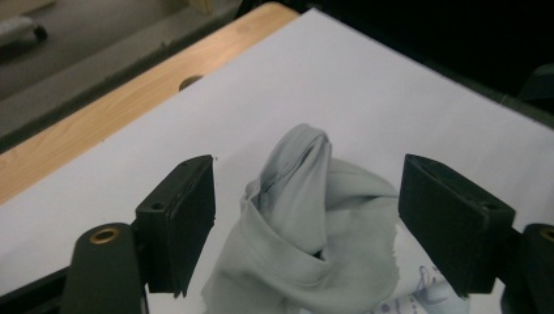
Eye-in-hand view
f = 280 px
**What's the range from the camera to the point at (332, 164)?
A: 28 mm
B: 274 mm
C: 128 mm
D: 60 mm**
B: 274 mm

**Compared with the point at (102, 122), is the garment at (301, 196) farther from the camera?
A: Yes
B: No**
B: No

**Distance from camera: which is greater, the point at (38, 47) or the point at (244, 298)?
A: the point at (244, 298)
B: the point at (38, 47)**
B: the point at (38, 47)

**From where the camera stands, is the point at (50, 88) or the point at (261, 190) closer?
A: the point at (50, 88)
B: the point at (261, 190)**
B: the point at (261, 190)

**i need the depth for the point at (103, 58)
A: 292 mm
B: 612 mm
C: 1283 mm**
C: 1283 mm

